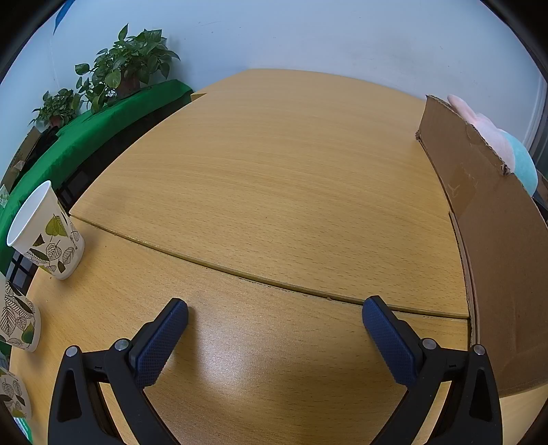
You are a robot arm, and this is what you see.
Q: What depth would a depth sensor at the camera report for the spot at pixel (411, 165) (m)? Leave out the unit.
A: 0.198
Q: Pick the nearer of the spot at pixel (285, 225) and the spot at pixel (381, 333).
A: spot at pixel (381, 333)
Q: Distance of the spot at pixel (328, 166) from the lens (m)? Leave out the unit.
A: 0.188
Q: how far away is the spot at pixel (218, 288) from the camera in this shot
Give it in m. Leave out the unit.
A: 0.122
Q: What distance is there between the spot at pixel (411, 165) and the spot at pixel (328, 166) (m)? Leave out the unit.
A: 0.111
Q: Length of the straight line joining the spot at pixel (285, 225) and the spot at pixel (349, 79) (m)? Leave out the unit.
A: 0.690
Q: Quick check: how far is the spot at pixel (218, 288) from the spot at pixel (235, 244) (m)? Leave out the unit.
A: 0.032
